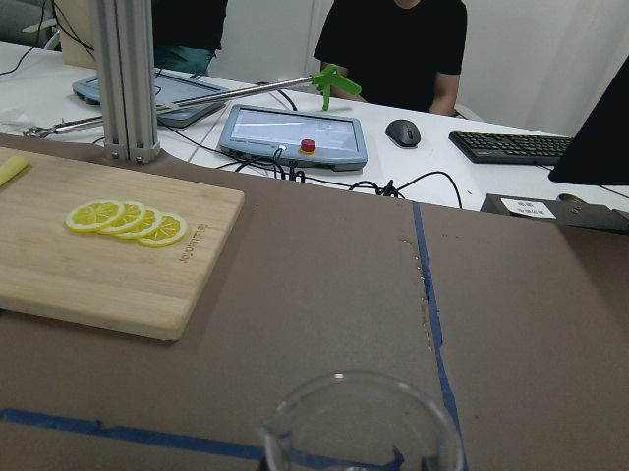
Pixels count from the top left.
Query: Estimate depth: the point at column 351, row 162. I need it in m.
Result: It's about 0.903m away.
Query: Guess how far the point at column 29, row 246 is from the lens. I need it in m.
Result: Its depth is about 0.440m.
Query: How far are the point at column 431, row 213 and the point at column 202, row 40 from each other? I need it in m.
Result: Looks like 1.226m.
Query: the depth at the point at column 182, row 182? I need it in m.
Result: It's 0.574m away.
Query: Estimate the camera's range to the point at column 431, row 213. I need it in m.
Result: Around 0.633m.
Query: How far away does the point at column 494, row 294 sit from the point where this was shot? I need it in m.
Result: I'd estimate 0.510m.
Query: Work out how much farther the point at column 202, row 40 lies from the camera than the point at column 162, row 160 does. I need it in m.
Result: Around 0.912m deeper.
